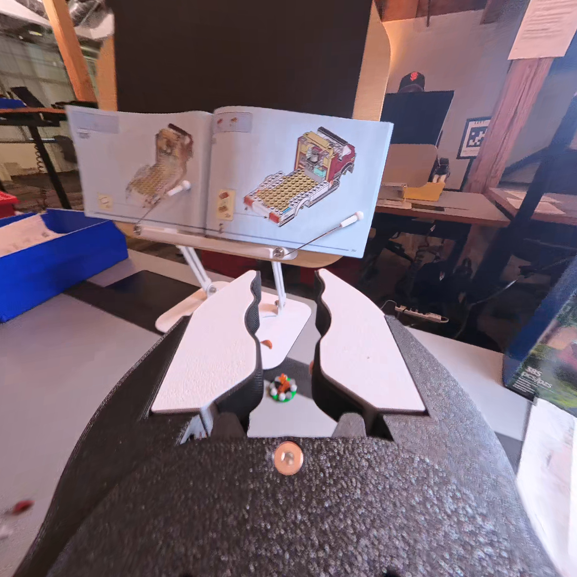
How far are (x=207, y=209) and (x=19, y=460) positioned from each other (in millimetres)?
302

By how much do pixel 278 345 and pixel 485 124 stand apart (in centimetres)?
276.0

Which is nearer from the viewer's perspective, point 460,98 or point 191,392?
point 191,392

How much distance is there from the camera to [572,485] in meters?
0.20

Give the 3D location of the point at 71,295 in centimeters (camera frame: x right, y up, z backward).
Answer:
(-41.0, -1.3, -45.8)

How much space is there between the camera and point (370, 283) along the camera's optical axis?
197.7 centimetres

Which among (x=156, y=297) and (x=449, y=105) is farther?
(x=449, y=105)

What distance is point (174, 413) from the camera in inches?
2.43

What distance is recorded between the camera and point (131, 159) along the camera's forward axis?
0.963ft

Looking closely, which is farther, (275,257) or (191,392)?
(275,257)

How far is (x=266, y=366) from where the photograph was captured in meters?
0.32

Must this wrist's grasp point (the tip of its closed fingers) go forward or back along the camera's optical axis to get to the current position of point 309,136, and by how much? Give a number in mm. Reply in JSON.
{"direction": "forward", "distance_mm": 90}

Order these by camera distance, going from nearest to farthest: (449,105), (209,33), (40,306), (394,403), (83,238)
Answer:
(394,403)
(209,33)
(40,306)
(83,238)
(449,105)

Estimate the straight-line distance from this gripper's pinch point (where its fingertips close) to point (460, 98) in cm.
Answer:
645.6

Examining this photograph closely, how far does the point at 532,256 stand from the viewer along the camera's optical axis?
142.1cm

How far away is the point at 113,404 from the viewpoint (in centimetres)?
6.3

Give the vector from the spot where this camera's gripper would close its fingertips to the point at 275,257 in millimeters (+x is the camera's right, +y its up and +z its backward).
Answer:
(-14, 26, -121)

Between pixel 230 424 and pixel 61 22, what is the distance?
5.05 meters

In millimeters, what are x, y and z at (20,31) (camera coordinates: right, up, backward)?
(-4449, 4265, -4020)

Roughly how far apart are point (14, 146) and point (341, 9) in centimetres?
717.7

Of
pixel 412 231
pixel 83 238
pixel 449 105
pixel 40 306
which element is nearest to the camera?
pixel 40 306

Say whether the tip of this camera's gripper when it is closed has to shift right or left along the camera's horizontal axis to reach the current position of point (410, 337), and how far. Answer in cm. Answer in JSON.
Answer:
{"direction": "right", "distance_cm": 4.3}

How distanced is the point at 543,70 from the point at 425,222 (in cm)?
136.2

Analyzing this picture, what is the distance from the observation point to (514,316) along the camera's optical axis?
5.330 ft

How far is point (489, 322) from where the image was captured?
157.8 centimetres

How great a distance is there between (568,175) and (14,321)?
2579mm

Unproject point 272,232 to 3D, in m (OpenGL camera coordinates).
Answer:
(-0.017, 0.060, -0.257)
